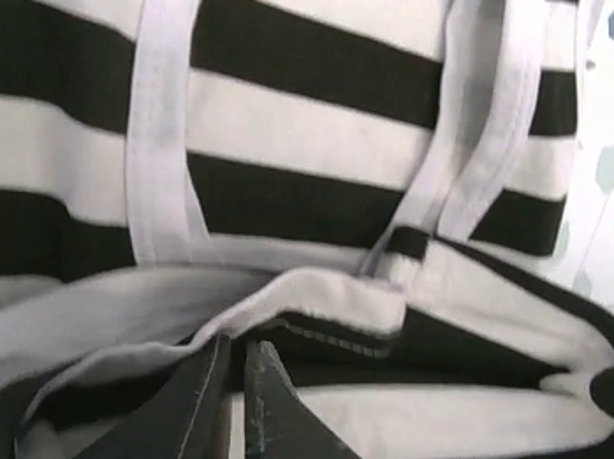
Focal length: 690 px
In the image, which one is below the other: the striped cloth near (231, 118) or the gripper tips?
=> In the image, the gripper tips are below the striped cloth near (231, 118).
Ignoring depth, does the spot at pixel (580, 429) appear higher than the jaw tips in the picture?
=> No.
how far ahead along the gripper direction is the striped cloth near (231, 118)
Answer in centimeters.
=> Something like 5.6 centimeters.
